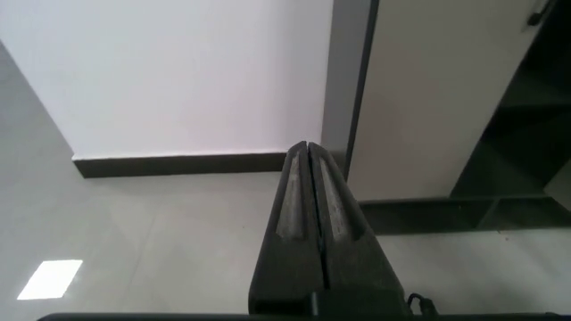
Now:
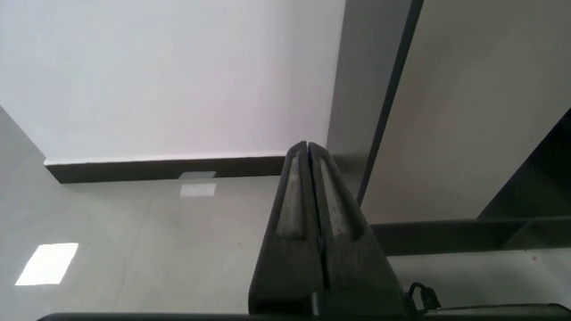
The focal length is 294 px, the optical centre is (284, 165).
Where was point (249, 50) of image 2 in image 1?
[255, 58]
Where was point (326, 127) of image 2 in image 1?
[320, 124]
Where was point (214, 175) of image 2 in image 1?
[222, 170]
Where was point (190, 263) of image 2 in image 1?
[201, 242]
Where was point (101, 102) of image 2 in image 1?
[128, 103]
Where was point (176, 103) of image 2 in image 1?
[192, 104]
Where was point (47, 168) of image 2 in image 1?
[74, 163]
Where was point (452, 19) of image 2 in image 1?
[402, 21]
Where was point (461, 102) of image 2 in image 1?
[418, 85]
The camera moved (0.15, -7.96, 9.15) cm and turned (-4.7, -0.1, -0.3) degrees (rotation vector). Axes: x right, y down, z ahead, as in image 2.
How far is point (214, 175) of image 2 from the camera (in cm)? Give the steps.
In image 1: (222, 170)
Lens distortion: small
Corrected for the turn = (222, 170) rotated by (4.7, 0.1, 0.3) degrees = (222, 146)
Disparity in y = 146 - 175 = -29 px
Pixels from centre = 146 - 165 = -19 px
Depth = (focal length * move down - pixels from centre * move ahead) / disparity = (294 * (-7.96) - (-19) * 9.15) / (-29) = (-2340.24 - (-173.85)) / (-29) = -2166.39 / (-29) = 74.7 cm
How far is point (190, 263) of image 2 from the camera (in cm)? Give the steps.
In image 1: (201, 242)
Lens distortion: small
Corrected for the turn = (201, 242) rotated by (4.7, 0.1, 0.3) degrees = (203, 216)
Disparity in y = 216 - 263 = -47 px
Pixels from centre = 216 - 165 = 51 px
Depth = (focal length * move down - pixels from centre * move ahead) / disparity = (294 * (-7.96) - 51 * 9.15) / (-47) = (-2340.24 - 466.65) / (-47) = -2806.89 / (-47) = 59.7 cm
